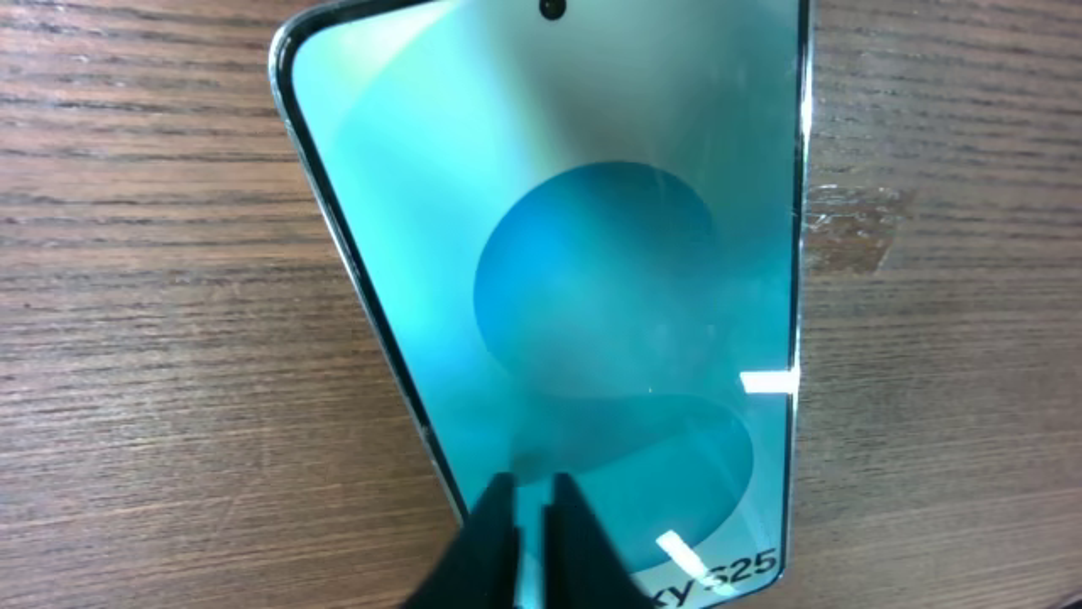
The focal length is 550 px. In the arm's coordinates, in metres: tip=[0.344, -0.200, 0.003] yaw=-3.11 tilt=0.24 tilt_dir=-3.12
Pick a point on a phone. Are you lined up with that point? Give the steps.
Phone: pixel (550, 142)
Going straight down, the gripper lands at: (528, 475)
Error right in the image ≈ 0.002 m
Error up in the image ≈ 0.059 m
Image right, in the arm's axes = (cos(yaw), sin(yaw)) = (cos(-3.11), sin(-3.11)) = (-1.000, -0.032)
Image up, in the arm's axes = (-sin(yaw), cos(yaw)) = (0.032, -1.000)
Move = error right × image right + error up × image up = 0.002 × (-1.000, -0.032) + 0.059 × (0.032, -1.000) = (0.000, -0.059) m
New position = tip + move = (0.344, -0.200) + (0.000, -0.059) = (0.344, -0.259) m
Distance to move = √(0.000² + (-0.059)²) = 0.059 m
Lined up (within 0.02 m)? 0.059 ≥ 0.02, so no
